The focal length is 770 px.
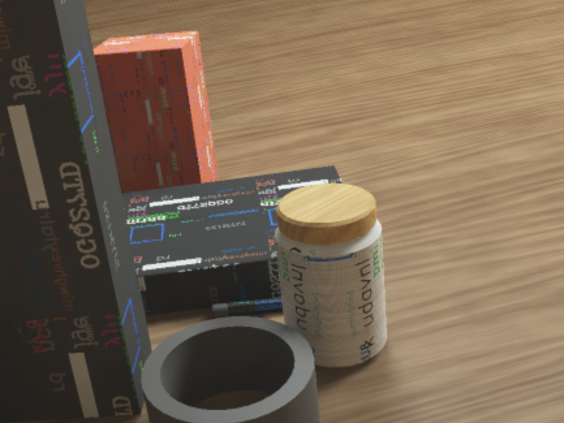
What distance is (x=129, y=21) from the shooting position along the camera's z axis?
167.2cm

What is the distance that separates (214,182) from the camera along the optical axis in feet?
2.307

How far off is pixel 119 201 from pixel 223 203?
20.5cm

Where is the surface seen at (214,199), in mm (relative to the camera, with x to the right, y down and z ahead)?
(-59, -10, 669)

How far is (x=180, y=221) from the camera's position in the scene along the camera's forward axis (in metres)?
0.635

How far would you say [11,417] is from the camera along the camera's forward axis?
1.550ft

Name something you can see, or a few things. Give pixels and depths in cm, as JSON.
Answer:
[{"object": "box", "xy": [156, 109], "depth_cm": 70.5}, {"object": "jar", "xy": [332, 272], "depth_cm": 46.1}]

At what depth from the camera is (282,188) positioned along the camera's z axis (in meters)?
0.678

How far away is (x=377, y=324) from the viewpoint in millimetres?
492

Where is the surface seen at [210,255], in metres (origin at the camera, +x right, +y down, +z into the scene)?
(-0.054, 0.033, 0.577)

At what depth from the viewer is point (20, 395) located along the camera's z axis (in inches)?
18.31

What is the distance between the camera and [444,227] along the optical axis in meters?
0.659
